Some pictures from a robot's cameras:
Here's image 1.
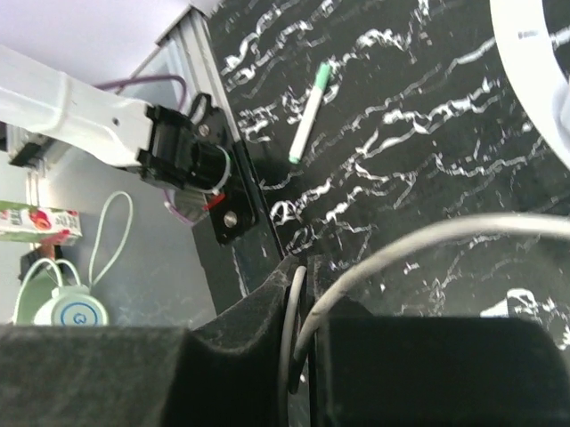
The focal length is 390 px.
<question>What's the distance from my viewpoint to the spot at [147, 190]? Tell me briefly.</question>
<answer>About 64.7 centimetres from the camera.</answer>
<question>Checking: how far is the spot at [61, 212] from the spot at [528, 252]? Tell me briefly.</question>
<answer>75.1 centimetres or so.</answer>
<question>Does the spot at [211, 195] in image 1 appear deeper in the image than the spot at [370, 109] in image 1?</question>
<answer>Yep.</answer>
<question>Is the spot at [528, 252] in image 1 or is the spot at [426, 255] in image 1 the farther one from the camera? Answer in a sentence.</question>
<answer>That's the spot at [426, 255] in image 1.</answer>
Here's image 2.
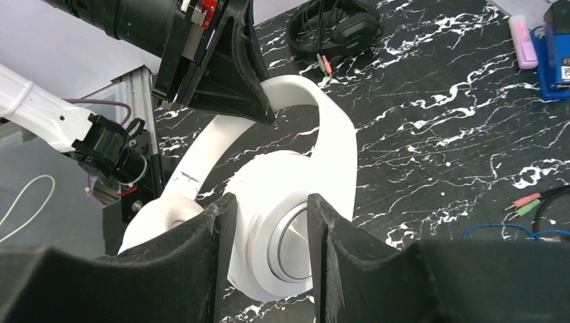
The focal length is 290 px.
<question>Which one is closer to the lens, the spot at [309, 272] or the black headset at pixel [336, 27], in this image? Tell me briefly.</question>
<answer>Closer: the spot at [309, 272]</answer>
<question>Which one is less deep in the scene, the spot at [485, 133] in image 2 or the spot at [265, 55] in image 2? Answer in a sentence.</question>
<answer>It looks like the spot at [485, 133] in image 2 is nearer.</answer>
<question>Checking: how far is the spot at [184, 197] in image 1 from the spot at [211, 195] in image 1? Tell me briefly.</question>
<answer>About 7.3 centimetres apart.</answer>
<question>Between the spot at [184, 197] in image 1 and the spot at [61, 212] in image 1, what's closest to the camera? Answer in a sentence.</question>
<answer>The nearer one is the spot at [184, 197] in image 1.</answer>
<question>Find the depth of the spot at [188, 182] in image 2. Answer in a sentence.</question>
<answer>The depth is 28.2 centimetres.</answer>
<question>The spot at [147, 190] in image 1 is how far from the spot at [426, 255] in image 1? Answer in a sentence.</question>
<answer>The distance is about 46.6 centimetres.</answer>
